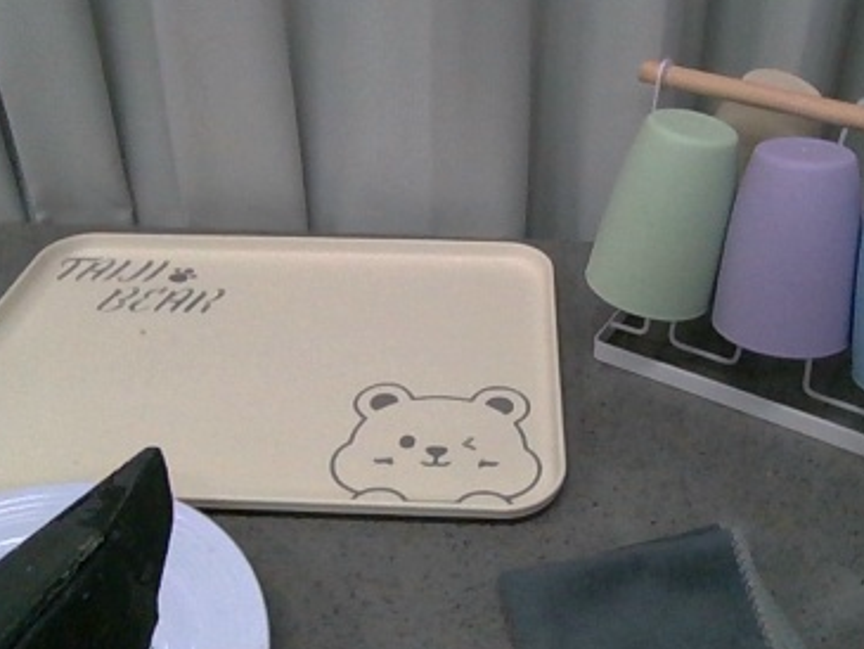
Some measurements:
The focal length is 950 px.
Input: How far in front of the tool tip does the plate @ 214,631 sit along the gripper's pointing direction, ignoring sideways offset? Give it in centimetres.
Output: Measured along the approach axis, the fingertips are short of the plate @ 214,631 by 18.7 centimetres.
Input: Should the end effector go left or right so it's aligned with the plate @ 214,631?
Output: To reach the plate @ 214,631, the hand has to go left.
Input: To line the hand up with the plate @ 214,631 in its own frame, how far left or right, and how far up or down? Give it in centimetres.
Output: The sideways and vertical offset from the gripper's axis to the plate @ 214,631 is 11.3 centimetres left and 26.3 centimetres down.
